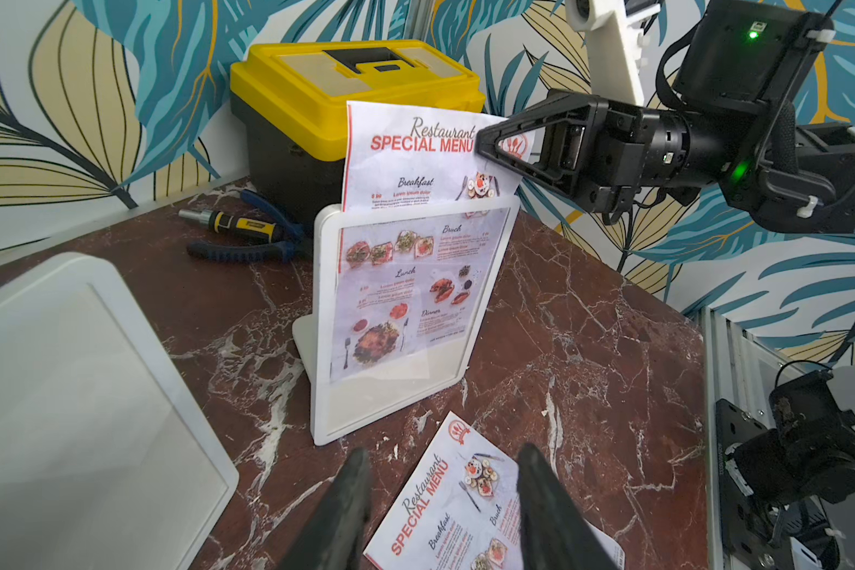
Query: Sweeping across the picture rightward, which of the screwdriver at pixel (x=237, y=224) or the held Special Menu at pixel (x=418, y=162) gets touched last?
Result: the held Special Menu
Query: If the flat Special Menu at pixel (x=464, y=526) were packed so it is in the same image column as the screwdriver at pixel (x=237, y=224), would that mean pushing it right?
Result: no
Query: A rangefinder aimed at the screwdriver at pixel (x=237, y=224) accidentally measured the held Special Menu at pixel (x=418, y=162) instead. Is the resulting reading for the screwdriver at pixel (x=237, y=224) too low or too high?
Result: too low
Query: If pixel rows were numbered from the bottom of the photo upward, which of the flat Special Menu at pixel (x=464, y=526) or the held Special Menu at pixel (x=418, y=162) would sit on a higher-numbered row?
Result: the held Special Menu
